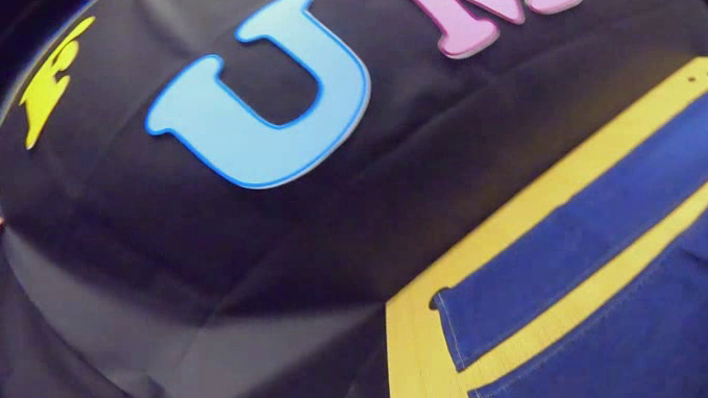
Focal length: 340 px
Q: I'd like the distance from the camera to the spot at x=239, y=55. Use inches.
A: 21.1
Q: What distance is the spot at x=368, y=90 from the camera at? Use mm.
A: 555
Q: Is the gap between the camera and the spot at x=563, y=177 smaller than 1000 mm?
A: yep
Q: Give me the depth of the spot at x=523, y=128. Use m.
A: 0.589
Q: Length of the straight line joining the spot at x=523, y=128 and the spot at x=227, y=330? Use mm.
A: 741
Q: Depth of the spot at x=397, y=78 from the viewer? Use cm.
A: 55.8
